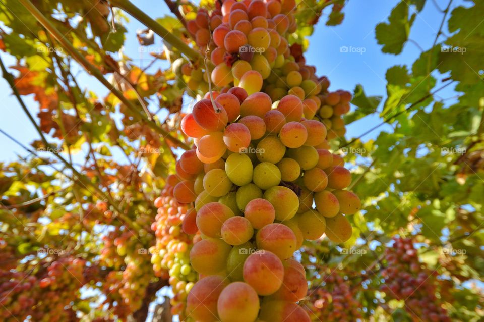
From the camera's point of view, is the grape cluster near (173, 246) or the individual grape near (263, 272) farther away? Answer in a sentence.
The grape cluster is further away.
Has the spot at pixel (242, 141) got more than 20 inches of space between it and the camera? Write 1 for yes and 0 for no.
0
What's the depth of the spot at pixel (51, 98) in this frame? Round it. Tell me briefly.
18 inches.
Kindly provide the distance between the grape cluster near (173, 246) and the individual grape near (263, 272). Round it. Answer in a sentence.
I get 8 inches.
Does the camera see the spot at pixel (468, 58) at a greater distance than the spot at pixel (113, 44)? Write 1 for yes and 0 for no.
0
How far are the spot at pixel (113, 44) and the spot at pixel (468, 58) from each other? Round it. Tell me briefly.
Close to 14 inches.
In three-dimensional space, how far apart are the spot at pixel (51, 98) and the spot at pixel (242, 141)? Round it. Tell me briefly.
About 15 inches.
